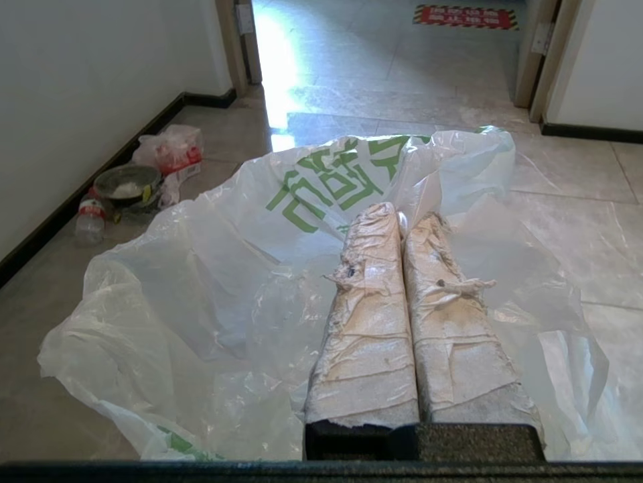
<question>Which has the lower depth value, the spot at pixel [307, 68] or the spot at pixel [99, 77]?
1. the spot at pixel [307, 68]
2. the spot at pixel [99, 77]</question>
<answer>2. the spot at pixel [99, 77]</answer>
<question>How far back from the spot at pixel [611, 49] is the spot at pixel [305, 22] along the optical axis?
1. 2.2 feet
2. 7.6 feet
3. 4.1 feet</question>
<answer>3. 4.1 feet</answer>
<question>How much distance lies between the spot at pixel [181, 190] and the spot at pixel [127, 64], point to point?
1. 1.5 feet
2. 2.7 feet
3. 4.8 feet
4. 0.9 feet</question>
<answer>1. 1.5 feet</answer>
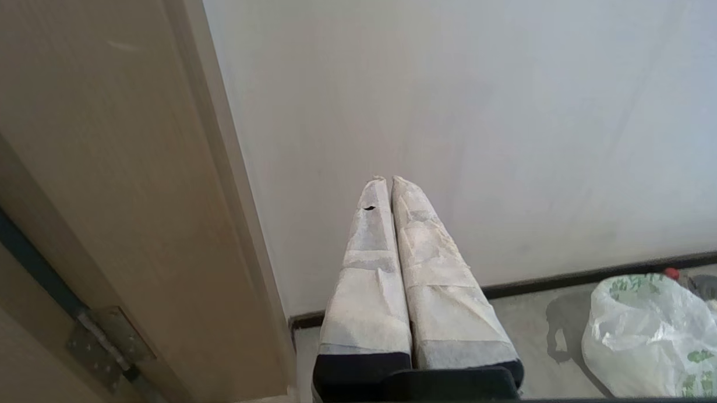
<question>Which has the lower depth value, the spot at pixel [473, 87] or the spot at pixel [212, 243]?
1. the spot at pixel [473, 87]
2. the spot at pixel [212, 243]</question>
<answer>2. the spot at pixel [212, 243]</answer>
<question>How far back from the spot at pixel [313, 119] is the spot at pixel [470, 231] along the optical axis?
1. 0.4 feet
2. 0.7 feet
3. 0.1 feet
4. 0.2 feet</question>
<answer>2. 0.7 feet</answer>
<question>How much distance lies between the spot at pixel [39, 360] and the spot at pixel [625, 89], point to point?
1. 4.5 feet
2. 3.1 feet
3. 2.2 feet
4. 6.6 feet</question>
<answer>2. 3.1 feet</answer>
